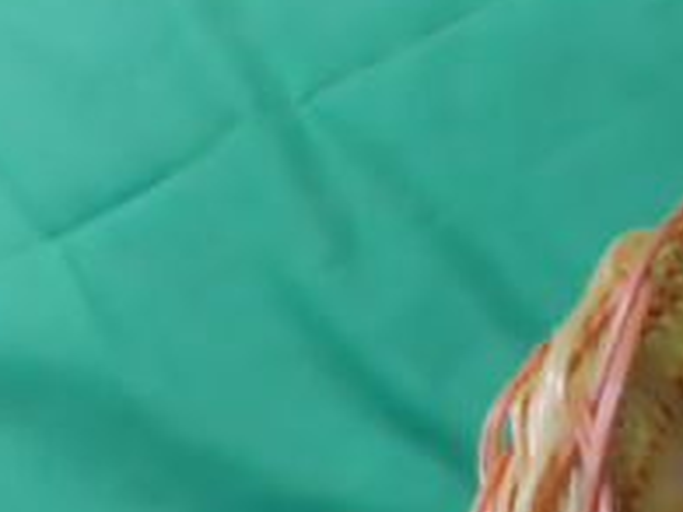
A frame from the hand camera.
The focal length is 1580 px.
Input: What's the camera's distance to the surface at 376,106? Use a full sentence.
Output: The range from the camera to the surface at 376,106 is 489 mm.
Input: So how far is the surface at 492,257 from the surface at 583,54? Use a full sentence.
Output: In the real scene, the surface at 492,257 and the surface at 583,54 are separated by 64 mm, point to point.
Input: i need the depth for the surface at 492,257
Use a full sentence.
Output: From the viewpoint of this photo, the surface at 492,257 is 456 mm away.
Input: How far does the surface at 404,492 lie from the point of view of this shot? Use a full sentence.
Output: Along the camera's viewing axis, the surface at 404,492 is 461 mm out.
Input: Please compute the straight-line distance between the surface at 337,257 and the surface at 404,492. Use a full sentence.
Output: The 3D distance between the surface at 337,257 and the surface at 404,492 comes to 76 mm.
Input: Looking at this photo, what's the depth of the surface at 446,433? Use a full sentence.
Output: In camera coordinates, the surface at 446,433 has a depth of 455 mm.
